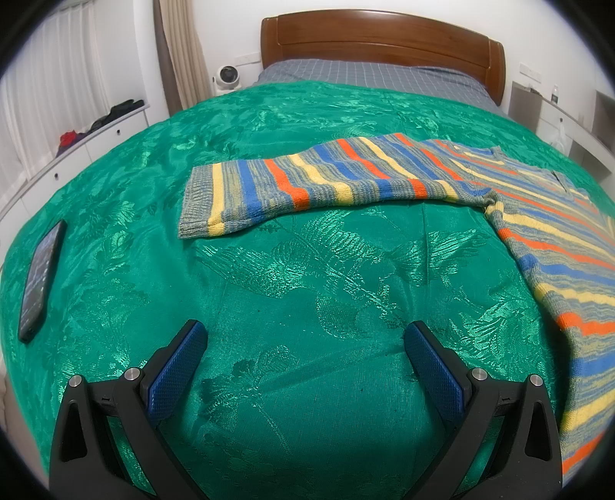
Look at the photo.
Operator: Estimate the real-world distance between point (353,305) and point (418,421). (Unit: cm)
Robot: 5.9 centimetres
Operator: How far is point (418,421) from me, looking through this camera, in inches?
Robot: 2.6 inches
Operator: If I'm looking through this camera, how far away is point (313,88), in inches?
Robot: 27.2 inches
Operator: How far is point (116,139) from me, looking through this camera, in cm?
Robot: 116.2 centimetres
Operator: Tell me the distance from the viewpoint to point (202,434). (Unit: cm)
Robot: 6.5 centimetres
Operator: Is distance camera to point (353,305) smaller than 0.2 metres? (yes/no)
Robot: Yes
